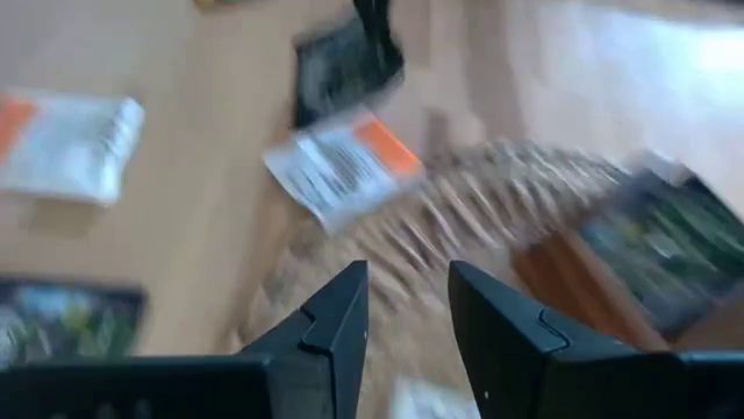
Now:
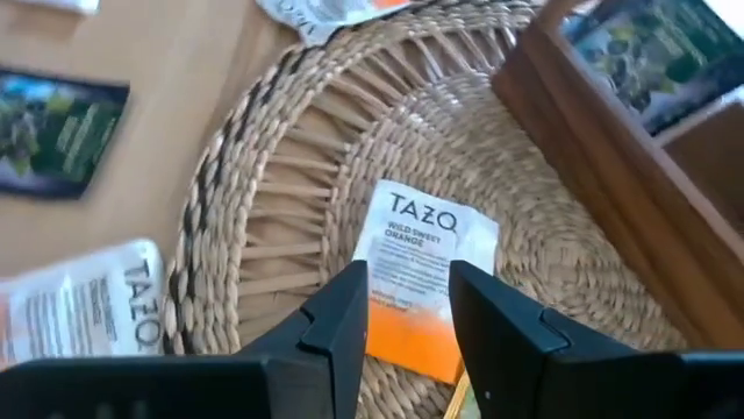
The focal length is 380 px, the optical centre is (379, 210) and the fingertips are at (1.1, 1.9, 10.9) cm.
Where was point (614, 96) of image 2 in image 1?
[629, 295]
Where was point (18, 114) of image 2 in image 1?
[34, 335]
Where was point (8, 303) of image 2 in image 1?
out of view
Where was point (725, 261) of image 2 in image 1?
out of view
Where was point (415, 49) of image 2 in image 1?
[434, 222]
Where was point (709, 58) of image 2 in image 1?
[715, 264]
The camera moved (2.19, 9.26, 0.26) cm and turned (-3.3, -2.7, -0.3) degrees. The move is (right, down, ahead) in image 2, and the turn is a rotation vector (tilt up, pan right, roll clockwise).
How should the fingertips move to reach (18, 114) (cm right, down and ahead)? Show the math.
Match in image 1: (34, 335)
Lens distortion: small
Corrected for the turn = (34, 335) rotated by (3.3, 2.7, 0.3) degrees = (70, 305)
Shift in y = 305 - 114 = 191 px
Pixels from centre = 305 - 210 = 95 px
Depth = (focal length · move down - pixels from centre · move ahead) / shift = (380 · 9.26 - 95 · 0.26) / 191 = (3518.8 - 24.7) / 191 = 3494.1 / 191 = 18.3 cm
Right of the camera ≈ -17.7 cm
Down from the camera ≈ -4.7 cm
Offset = (right, down, depth) - fingertips = (-17.7, -4.7, 18.3) - (1.1, 1.9, 10.9) = (-18.8, -6.6, 7.4) cm
Between the fingers? no
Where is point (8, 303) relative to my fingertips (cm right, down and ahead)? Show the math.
Match in image 1: out of view, so can't triangulate
Depth ≈ 14.7 cm
Right of the camera = (x - centre x) · depth / focal length = (8 - 379) · 14.7 / 380 = -14.4 cm
Down from the camera = (y - centre y) · depth / focal length = (303 - 210) · 14.7 / 380 = 3.6 cm
Offset = (right, down, depth) - fingertips = (-14.4, 3.6, 14.7) - (1.1, 1.9, 10.9) = (-15.5, 1.7, 3.8) cm
Between the fingers? no
